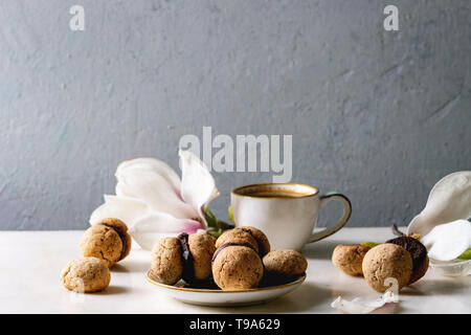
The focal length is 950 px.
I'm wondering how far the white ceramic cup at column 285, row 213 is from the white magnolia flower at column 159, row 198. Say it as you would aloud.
Thirteen centimetres
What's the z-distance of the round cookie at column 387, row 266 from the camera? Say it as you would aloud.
Seventy-four centimetres
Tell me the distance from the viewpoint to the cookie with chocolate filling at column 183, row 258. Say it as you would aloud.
Seventy-three centimetres
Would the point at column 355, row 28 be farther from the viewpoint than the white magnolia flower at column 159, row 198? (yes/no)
Yes
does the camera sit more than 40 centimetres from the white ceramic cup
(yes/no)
Yes
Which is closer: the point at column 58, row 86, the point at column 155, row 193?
The point at column 155, row 193
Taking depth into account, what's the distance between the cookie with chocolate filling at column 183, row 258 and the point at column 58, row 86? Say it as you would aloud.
Fifty-two centimetres
